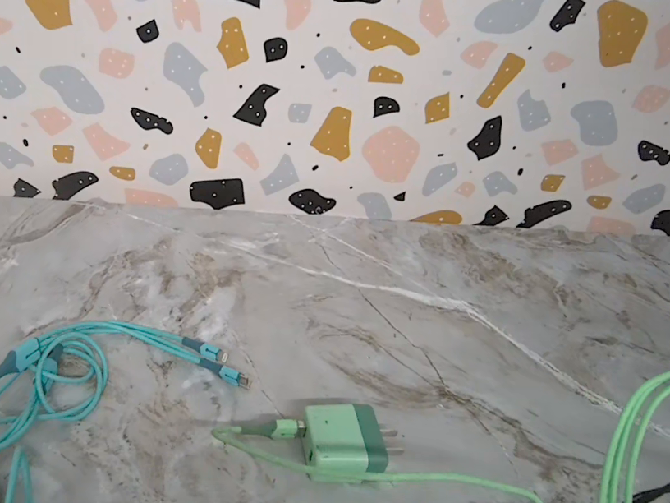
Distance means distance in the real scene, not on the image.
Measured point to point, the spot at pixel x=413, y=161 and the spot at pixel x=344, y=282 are 15.5 cm apart.
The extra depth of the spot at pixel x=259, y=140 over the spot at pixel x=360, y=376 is 10.6 cm.
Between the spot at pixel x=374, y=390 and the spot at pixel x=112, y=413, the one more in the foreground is the spot at pixel x=112, y=413.
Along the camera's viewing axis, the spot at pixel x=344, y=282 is 51.2 cm out.
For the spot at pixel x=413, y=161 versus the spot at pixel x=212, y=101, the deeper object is the spot at pixel x=413, y=161.
